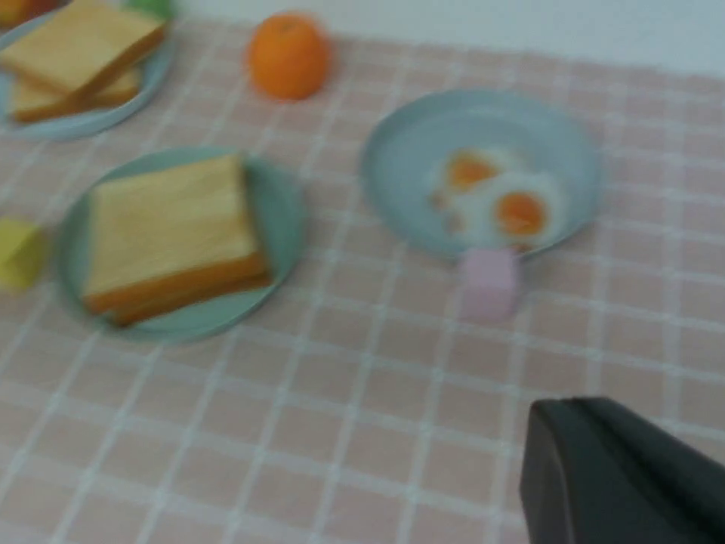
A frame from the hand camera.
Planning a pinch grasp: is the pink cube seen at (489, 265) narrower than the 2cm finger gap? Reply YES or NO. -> NO.
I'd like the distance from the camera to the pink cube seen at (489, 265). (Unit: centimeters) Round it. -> 45
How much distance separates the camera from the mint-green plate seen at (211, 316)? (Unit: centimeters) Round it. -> 48
